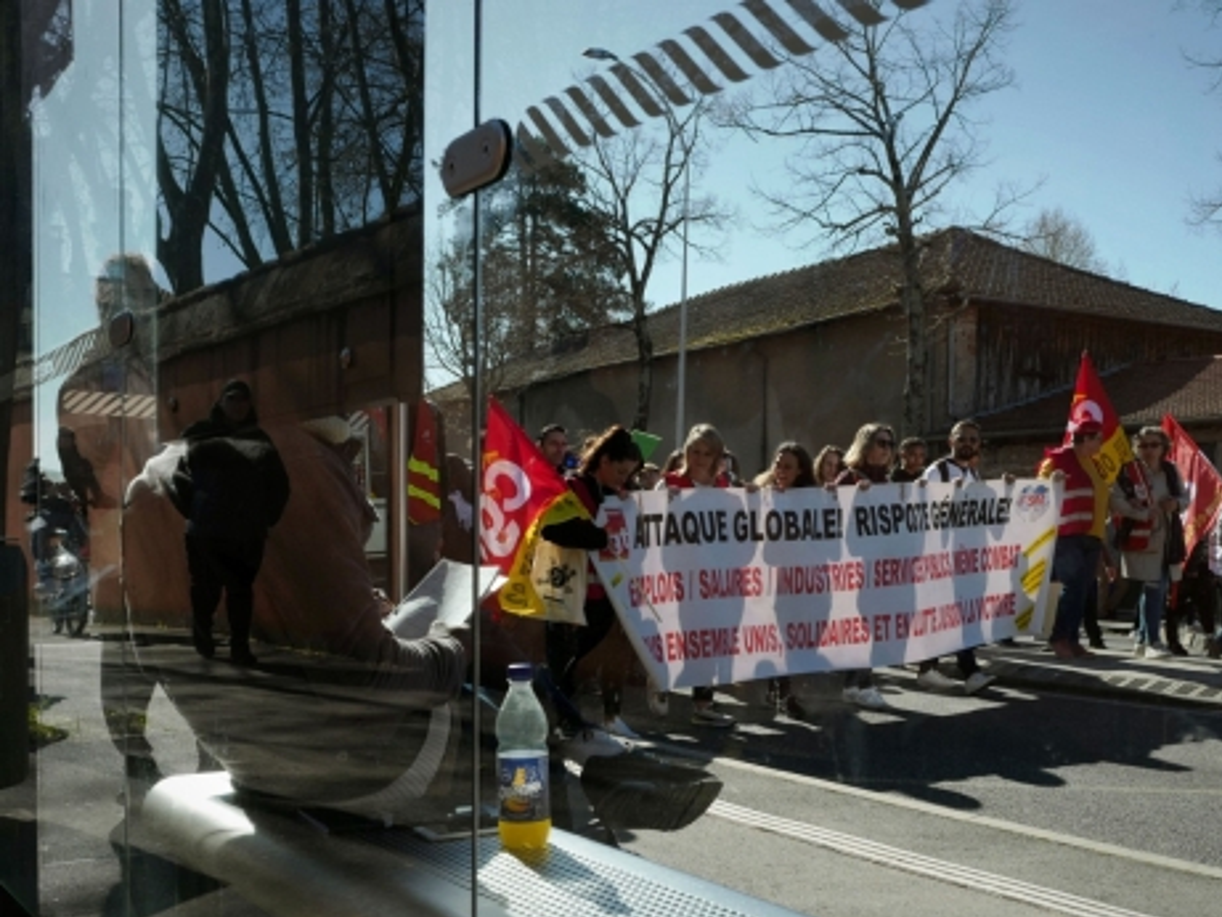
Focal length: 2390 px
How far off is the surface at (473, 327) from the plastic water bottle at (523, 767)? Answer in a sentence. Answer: The vector from the plastic water bottle at (523, 767) to the surface at (473, 327) has a length of 0.54 m.
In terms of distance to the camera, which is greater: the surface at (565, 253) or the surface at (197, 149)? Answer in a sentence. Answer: Between the surface at (565, 253) and the surface at (197, 149), the object deeper in the scene is the surface at (197, 149).
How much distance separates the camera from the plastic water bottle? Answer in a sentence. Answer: The camera's distance to the plastic water bottle comes out to 2.89 m.
